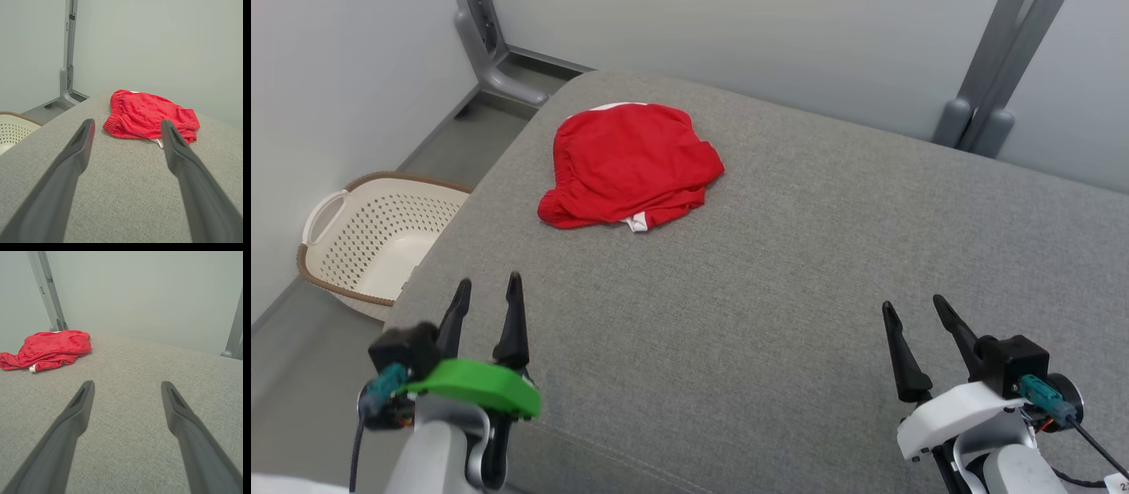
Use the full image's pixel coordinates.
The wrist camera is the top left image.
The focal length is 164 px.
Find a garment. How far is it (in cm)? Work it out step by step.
Location: (149, 116)
Edge pixels: (111, 112), (199, 125)
Size in pixels = sqrt((199 - 111)^2 + (125 - 112)^2) = 89 px
Physical size ≈ 20.2 cm
Depth = focal length * physical size / size in pixels = 164 * 20.2 / 89 = 37.2 cm
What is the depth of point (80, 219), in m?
0.196
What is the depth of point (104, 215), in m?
0.204
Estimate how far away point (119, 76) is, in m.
0.903
